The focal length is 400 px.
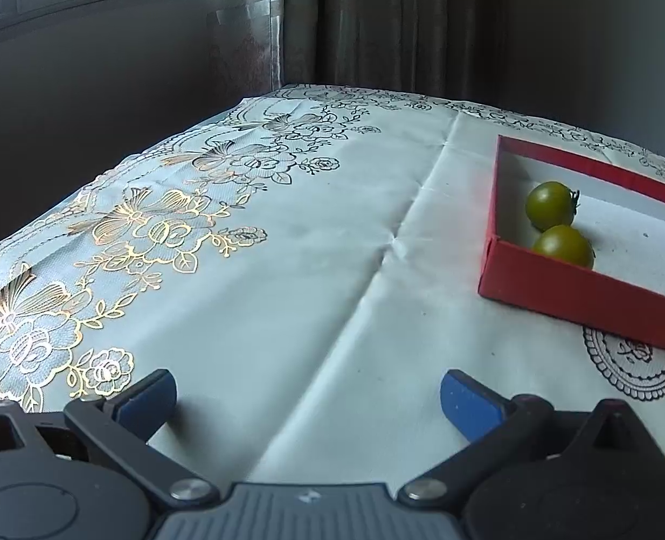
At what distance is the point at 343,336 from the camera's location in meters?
0.176

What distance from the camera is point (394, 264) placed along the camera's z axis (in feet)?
0.716

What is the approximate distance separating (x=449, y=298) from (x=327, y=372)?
0.249ft

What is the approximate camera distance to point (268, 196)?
0.918 feet

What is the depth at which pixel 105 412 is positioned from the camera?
8.7cm

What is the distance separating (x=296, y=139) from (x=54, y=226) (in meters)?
0.240

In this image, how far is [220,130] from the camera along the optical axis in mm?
419

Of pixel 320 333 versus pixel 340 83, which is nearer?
pixel 320 333

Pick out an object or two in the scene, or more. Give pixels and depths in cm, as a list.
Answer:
- floral tablecloth [267,281]: 20.5 cm

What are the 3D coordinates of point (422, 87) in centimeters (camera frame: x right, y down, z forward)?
(21.6, -42.8, 86.1)

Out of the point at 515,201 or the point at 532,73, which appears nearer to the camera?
the point at 515,201

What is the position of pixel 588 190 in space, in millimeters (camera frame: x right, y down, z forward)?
(223, -69, 293)

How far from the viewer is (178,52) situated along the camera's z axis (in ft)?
2.091

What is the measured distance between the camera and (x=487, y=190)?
0.972ft

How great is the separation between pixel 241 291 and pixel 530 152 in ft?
0.867

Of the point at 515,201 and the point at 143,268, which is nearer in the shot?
the point at 143,268

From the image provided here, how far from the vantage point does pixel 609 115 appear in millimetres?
886

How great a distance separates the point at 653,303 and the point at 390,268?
0.143m
